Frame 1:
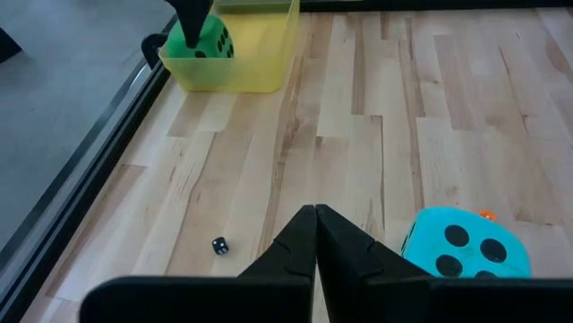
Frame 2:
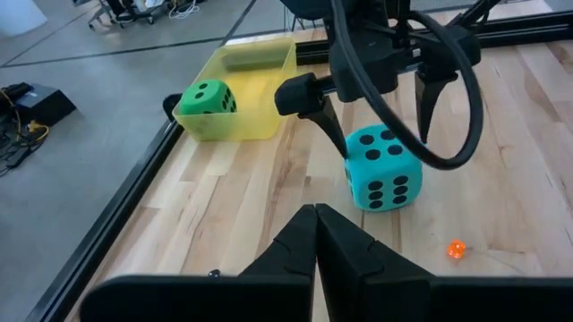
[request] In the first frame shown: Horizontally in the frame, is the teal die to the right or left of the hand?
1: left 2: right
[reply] 2
